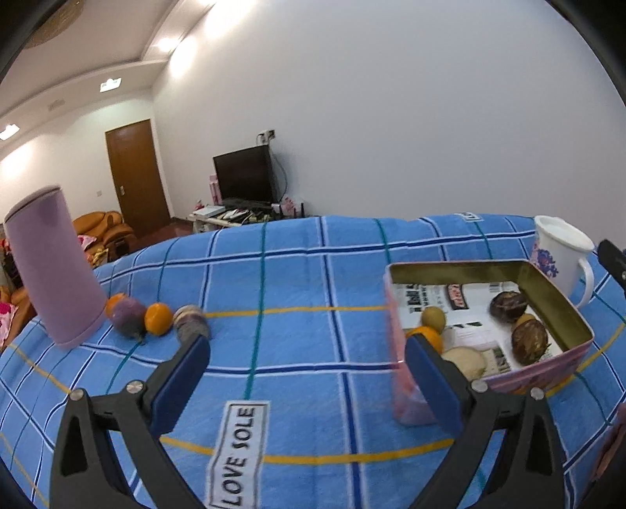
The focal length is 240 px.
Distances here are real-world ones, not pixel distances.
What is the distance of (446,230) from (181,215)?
4.084 meters

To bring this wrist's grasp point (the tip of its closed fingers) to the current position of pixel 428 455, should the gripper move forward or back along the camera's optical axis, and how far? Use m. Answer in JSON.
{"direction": "back", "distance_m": 0.025}

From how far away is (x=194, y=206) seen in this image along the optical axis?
3057 millimetres

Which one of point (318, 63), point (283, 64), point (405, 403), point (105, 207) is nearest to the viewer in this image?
point (405, 403)

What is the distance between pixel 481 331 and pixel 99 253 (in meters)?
2.589

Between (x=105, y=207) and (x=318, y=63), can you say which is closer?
(x=318, y=63)

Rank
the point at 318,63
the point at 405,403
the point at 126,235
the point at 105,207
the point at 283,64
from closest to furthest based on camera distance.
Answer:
the point at 405,403
the point at 318,63
the point at 283,64
the point at 126,235
the point at 105,207

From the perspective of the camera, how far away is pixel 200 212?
2.148 m

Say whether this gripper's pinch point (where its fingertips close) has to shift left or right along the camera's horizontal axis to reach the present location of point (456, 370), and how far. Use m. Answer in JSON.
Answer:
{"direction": "right", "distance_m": 0.057}

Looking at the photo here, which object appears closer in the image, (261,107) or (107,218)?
(261,107)

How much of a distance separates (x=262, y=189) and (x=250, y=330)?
1651mm

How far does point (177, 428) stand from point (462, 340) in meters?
0.262

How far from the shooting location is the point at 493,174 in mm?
792

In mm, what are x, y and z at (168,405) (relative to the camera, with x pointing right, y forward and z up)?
(-48, 63, -48)

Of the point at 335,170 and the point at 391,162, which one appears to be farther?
the point at 335,170

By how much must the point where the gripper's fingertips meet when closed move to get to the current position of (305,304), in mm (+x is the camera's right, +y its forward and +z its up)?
(0, 134, -6)

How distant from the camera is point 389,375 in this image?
174 mm

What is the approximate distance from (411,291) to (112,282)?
0.480 m

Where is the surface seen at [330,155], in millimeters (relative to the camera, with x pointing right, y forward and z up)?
(152, 1366, 698)

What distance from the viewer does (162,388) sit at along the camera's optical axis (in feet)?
0.209

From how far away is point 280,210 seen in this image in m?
1.579

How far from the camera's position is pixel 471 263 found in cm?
22.3

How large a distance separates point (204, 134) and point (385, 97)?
205.6 centimetres

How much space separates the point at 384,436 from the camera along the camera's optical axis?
12.7 centimetres

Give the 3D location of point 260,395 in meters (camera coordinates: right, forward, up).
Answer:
(-0.036, 0.170, -0.102)

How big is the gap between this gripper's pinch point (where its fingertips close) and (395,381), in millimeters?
96

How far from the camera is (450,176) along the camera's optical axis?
0.959m
